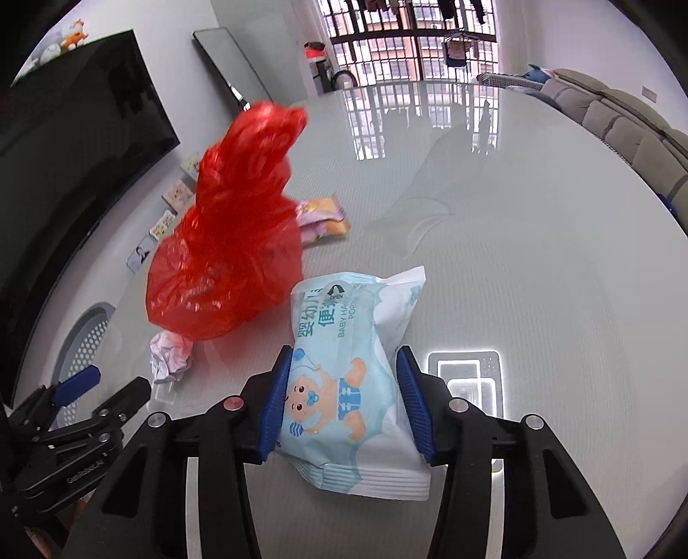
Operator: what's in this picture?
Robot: a black gripper with blue pads is around a light blue packet with a cartoon baby on it, with a red plastic bag nearby on a shiny pale surface.
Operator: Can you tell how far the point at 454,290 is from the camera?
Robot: About 6.5 inches from the camera.
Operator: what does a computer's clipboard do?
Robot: it temporarily holds whatever you copy or cut so you can paste it somewhere else.
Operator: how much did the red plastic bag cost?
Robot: can't tell from the photo
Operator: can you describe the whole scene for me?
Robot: it's an indoor room seen through a wide-angle lens, with a big shiny pale surface in the middle holding a red plastic bag, a crumpled tissue and a light blue packet between gripper fingers. there's a large dark screen on the left and a row of grey cushioned seating on the right. at the back, clothes hang by a window with bars.
